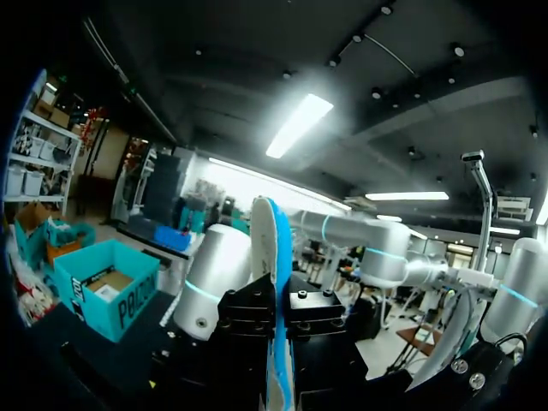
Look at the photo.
How far does pixel (185,264) lie from the point of view of this shot?
[a] 195 centimeters
[b] 129 centimeters
[b]
Does pixel (206,119) or pixel (199,192) sit farther from the camera?
[a] pixel (206,119)
[b] pixel (199,192)
[b]
I'm trying to figure out if pixel (156,321) or pixel (205,157) is closer to the camera. Which?
[a] pixel (156,321)
[b] pixel (205,157)
[a]
Pixel (227,80) nearer to the lens than pixel (175,98)?
[a] Yes
[b] No
[a]
